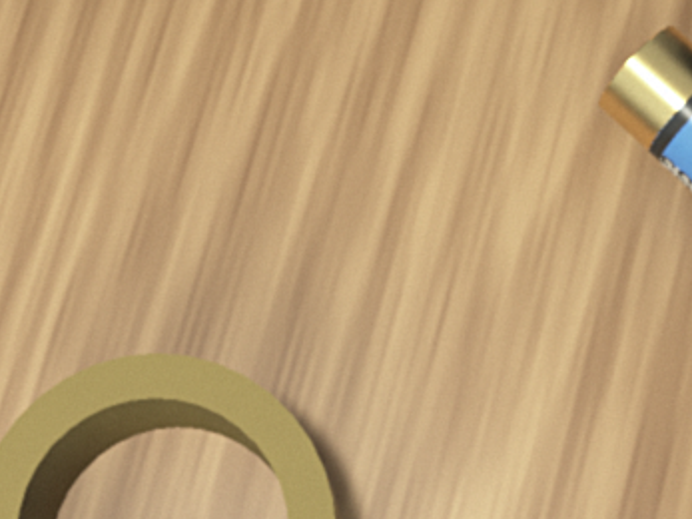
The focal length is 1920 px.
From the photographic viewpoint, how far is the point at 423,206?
0.599 metres

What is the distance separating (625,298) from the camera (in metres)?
0.588

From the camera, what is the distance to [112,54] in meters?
0.617

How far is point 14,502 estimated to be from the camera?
0.533 m

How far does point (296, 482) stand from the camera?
53.1 cm

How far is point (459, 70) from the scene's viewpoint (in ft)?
2.000

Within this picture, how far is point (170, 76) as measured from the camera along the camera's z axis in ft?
2.016
